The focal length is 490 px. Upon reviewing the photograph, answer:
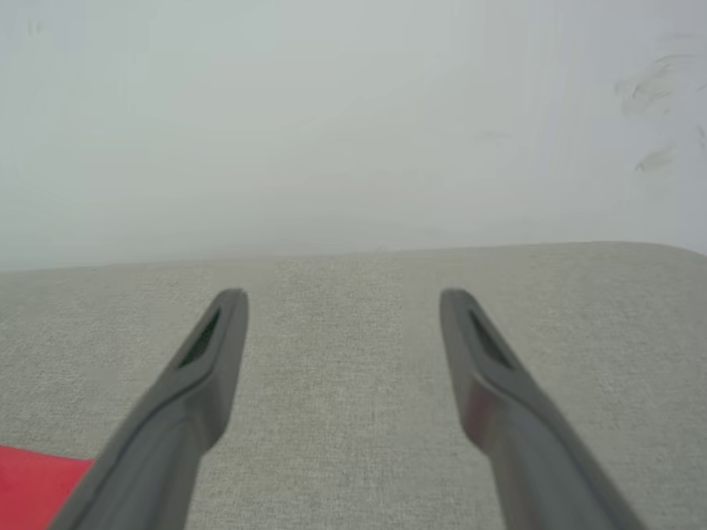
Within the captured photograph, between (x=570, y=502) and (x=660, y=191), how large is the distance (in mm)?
693

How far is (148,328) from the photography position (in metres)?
0.40

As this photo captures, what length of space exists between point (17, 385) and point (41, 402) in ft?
0.12

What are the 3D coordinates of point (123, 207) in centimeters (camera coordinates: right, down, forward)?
(-33.4, -8.4, 69.4)

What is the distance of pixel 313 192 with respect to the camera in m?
0.67

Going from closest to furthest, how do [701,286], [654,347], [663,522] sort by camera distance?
[663,522] < [654,347] < [701,286]

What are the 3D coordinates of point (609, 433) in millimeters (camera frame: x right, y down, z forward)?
(147, 97, 277)

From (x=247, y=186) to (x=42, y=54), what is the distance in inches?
11.91

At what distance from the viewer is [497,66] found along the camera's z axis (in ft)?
1.90

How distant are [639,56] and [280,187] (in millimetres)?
459

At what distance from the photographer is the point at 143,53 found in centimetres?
59.1

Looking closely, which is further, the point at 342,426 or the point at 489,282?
the point at 489,282

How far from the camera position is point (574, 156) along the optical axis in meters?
0.62

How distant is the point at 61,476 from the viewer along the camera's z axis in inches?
10.52

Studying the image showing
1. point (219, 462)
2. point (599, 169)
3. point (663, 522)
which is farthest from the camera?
point (599, 169)

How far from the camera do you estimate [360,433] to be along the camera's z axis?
0.28m

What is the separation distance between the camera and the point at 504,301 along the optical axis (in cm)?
39.9

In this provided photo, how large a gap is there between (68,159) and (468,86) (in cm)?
54.7

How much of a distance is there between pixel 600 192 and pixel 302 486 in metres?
0.56

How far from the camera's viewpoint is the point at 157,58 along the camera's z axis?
593 millimetres

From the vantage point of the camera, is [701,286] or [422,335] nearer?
[422,335]

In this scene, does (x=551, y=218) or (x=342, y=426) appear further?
(x=551, y=218)

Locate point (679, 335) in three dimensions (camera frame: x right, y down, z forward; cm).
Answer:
(23.5, 5.1, 35.0)
